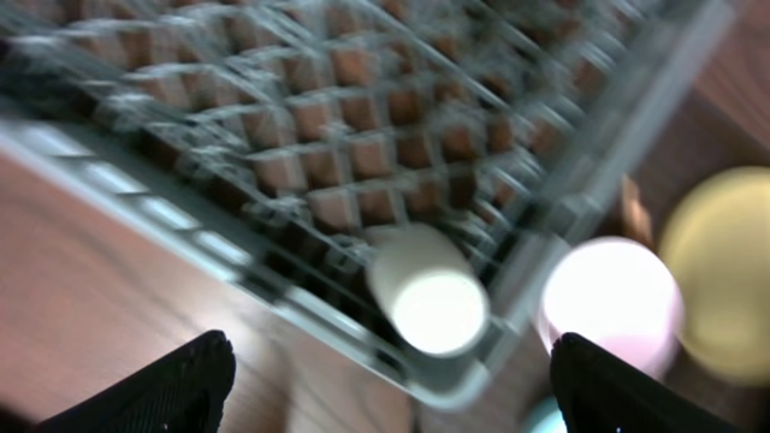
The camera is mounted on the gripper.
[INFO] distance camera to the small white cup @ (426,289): 23.4 cm
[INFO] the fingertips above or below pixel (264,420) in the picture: above
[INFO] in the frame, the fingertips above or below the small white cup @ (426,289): below
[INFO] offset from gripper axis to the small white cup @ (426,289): 2.4 cm right; 6.9 cm down
